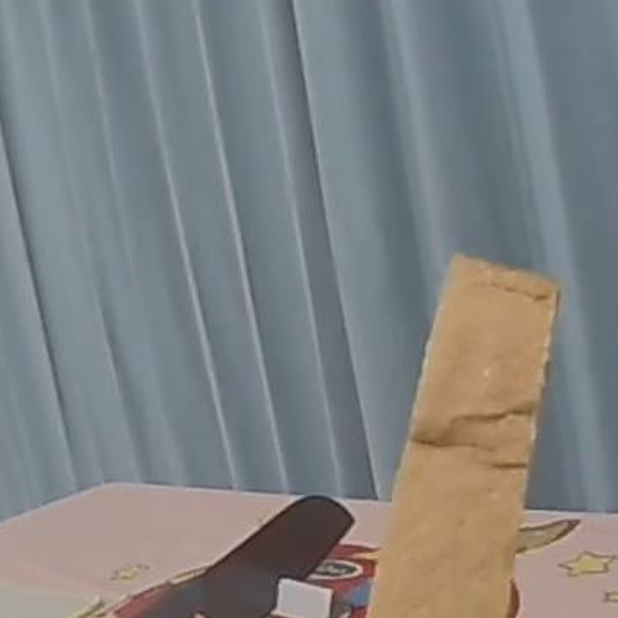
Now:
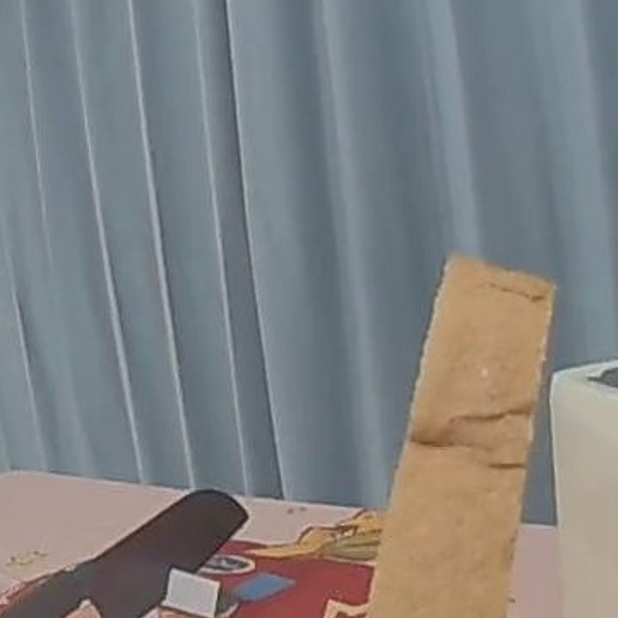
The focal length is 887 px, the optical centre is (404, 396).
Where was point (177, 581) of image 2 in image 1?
[287, 590]
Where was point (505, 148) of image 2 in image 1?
[586, 133]
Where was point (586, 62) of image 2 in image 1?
out of view
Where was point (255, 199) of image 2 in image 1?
[335, 200]
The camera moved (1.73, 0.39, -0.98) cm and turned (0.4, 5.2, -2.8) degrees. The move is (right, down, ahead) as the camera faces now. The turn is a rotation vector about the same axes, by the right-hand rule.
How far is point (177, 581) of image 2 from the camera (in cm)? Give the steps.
Match in image 1: (287, 590)
Lens distortion: too large to triangulate
Depth ~ 63.3 cm
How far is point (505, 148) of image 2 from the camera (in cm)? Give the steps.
Match in image 1: (586, 133)
Lens distortion: too large to triangulate
Depth ~ 120.3 cm
